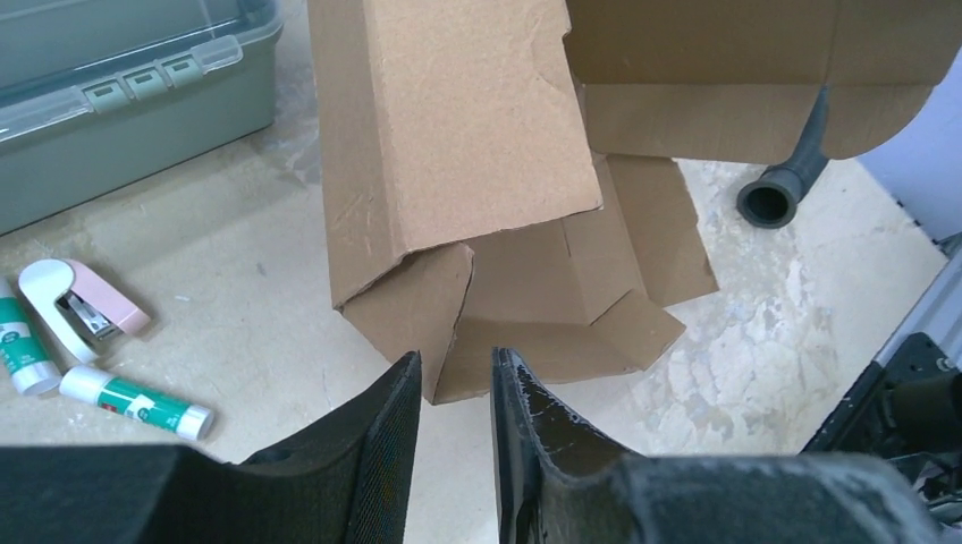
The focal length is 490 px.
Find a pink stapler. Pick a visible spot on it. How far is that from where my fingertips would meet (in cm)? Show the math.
Where the fingertips would meet: at (463, 355), depth ≈ 14.8 cm
Pink stapler: at (85, 311), depth ≈ 29.6 cm
Ahead = object depth − fingertip depth = 29.6 − 14.8 = 14.8 cm
Right of the fingertips ≈ -23.9 cm
Down from the fingertips ≈ -0.2 cm
Straight-line distance = √(ahead² + right² + down²) = √(14.8² + (-23.9)² + (-0.2)²) = 28.1 cm
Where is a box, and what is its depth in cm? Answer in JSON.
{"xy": [482, 76], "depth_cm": 15.2}
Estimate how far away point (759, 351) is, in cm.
44.5
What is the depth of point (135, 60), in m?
0.263
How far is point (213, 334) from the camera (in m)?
0.330
